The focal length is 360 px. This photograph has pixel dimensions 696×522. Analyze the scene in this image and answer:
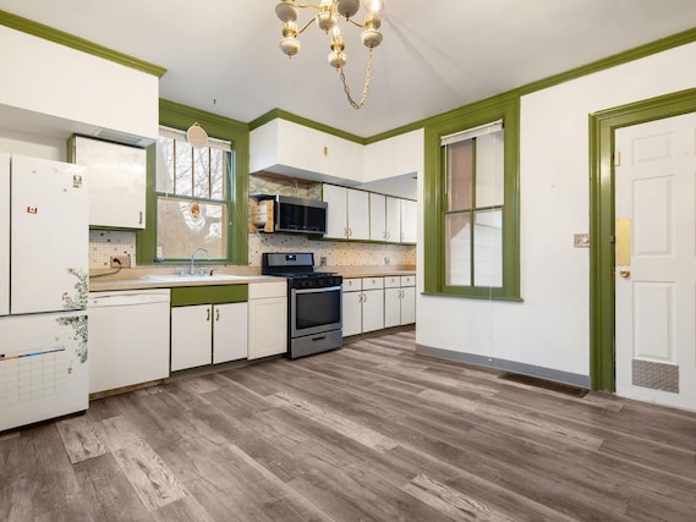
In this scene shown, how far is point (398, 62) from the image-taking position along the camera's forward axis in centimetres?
293

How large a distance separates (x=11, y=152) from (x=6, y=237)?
1128 millimetres

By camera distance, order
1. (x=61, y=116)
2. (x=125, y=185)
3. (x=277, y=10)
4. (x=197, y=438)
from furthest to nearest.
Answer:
1. (x=125, y=185)
2. (x=61, y=116)
3. (x=197, y=438)
4. (x=277, y=10)

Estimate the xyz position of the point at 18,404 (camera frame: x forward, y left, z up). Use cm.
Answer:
(219, 201, -87)

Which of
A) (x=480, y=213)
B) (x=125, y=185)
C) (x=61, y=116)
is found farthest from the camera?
(x=480, y=213)

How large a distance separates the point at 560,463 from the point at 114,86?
12.7 feet

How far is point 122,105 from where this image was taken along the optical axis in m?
2.82

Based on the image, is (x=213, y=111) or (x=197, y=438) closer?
(x=197, y=438)

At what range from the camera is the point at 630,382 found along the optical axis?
281 cm

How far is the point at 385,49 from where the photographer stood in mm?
2746

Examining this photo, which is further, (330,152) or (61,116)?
(330,152)

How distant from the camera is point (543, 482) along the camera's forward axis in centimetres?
173

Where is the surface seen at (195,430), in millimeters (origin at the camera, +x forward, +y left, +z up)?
(2233, 948, -1052)

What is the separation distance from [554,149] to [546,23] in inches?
42.2

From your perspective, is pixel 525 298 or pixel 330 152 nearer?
pixel 525 298

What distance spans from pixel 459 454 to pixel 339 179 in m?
3.44

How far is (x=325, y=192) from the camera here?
4.75 m

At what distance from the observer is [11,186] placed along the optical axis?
216 centimetres

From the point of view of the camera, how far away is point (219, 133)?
404 centimetres

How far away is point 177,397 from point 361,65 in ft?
9.89

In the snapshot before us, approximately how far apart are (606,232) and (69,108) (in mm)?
4165

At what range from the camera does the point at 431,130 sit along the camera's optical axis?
4.08 metres

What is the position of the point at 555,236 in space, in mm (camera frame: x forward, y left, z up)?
(3181, -1808, 214)
